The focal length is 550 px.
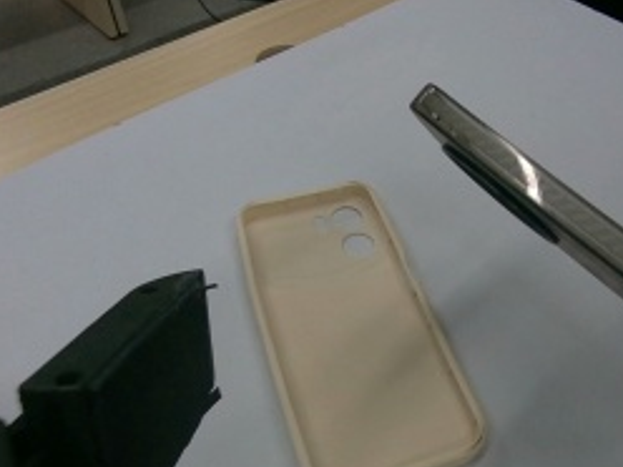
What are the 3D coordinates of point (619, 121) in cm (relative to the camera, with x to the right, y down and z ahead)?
(22.1, -8.1, 37.0)

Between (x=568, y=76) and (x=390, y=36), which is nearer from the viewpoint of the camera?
(x=568, y=76)

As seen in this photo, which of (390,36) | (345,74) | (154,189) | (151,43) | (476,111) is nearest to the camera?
(154,189)

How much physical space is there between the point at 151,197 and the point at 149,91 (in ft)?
0.462

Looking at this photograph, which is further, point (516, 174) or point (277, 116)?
point (277, 116)

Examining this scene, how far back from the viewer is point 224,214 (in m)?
0.324

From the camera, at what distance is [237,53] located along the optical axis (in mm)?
472

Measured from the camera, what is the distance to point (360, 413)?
240mm

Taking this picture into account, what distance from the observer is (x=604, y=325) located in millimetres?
266

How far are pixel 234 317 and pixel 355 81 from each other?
8.45 inches

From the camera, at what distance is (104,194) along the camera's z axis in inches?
13.28

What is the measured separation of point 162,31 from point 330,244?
158.4 centimetres

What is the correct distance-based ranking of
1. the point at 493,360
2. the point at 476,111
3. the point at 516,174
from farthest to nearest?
the point at 476,111 > the point at 493,360 > the point at 516,174

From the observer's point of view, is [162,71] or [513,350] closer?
[513,350]

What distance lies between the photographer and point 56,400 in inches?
2.60

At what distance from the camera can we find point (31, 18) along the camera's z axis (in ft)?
5.839

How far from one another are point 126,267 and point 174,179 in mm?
68

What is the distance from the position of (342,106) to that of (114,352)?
33.6 cm

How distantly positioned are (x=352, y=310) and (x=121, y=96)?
0.269 metres

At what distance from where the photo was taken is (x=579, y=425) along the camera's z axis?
23.2 cm

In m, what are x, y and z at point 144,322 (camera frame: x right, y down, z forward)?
(-0.023, 0.013, 0.079)

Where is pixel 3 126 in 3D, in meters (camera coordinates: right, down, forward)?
(-0.213, -0.074, 0.416)

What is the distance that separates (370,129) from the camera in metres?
0.371
